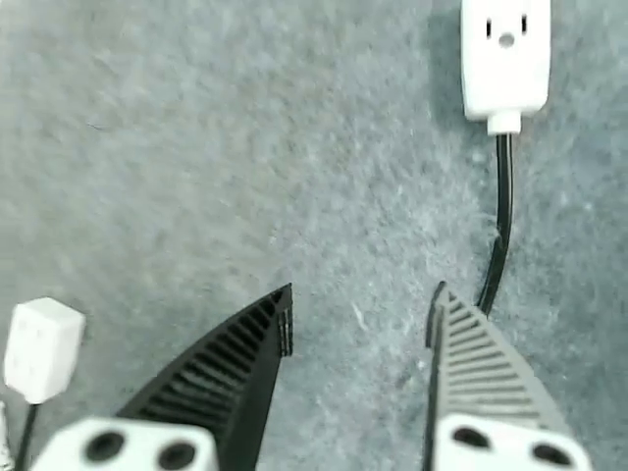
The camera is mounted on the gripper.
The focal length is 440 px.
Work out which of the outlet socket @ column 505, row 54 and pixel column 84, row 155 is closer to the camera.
outlet socket @ column 505, row 54
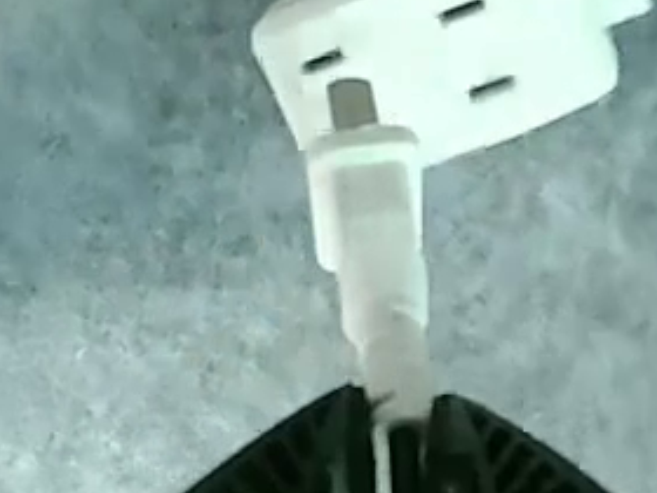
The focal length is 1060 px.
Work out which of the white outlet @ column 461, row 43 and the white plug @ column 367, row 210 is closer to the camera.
white plug
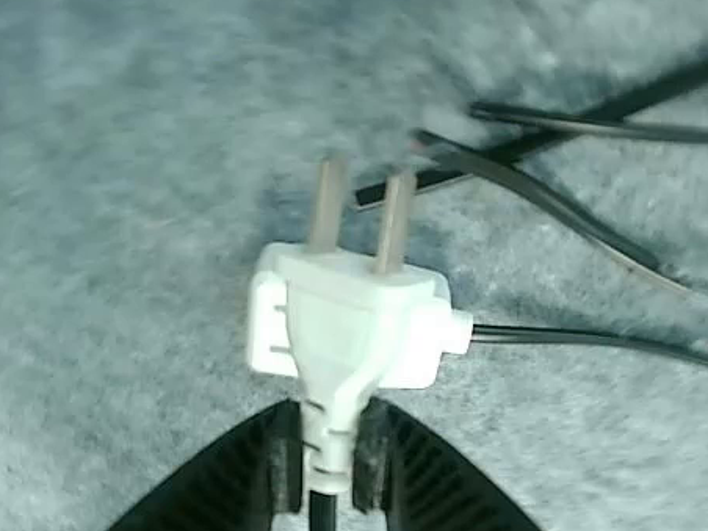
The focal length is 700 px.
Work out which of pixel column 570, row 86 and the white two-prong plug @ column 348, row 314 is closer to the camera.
white two-prong plug @ column 348, row 314
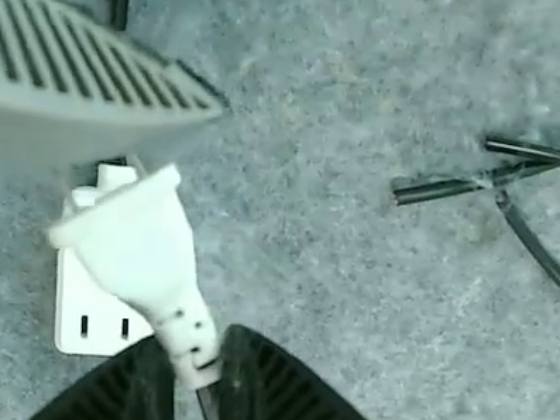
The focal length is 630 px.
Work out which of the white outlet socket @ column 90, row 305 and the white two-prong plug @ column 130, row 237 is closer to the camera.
white two-prong plug
